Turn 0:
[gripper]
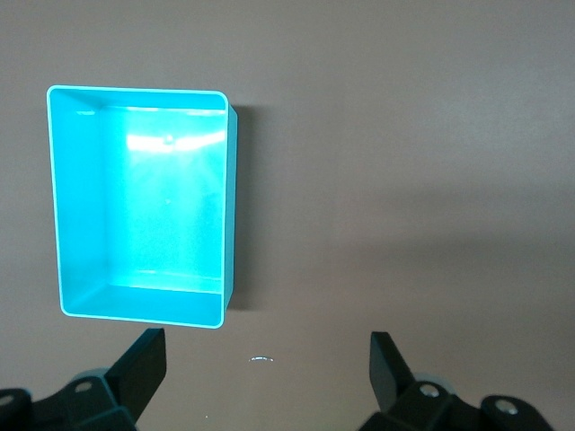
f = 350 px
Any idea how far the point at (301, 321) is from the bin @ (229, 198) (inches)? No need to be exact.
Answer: 9
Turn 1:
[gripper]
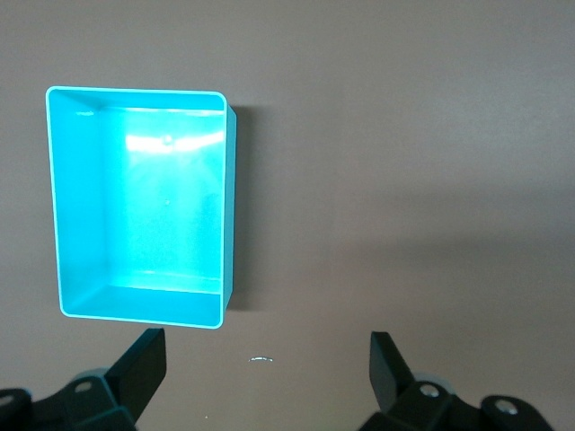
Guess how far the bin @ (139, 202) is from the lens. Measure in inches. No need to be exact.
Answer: 22
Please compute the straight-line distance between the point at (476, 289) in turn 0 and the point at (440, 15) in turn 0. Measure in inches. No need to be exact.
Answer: 17
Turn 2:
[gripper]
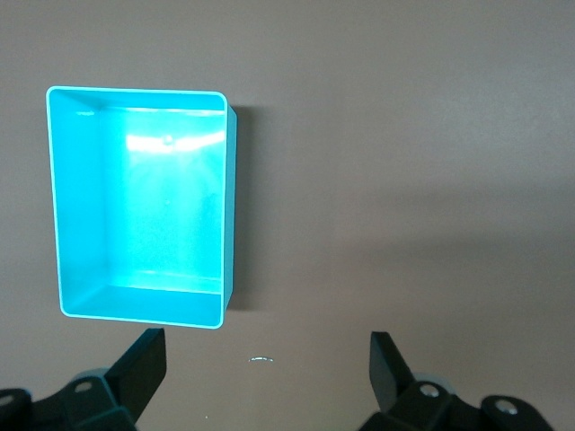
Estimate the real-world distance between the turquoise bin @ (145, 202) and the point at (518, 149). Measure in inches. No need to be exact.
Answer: 23
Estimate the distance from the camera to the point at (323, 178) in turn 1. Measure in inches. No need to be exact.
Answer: 22
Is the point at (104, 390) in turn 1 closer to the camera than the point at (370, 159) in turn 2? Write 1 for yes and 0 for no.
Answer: 1
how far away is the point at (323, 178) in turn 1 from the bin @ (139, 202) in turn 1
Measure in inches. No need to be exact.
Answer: 12
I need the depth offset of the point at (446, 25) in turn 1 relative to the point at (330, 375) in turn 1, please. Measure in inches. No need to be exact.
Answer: -3
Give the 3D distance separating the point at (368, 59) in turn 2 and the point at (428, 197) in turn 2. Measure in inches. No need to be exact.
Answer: 9
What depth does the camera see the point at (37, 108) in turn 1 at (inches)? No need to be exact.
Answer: 22
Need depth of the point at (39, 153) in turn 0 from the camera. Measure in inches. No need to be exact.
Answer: 22
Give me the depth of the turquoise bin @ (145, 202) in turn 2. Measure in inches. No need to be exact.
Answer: 22
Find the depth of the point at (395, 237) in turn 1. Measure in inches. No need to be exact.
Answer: 22
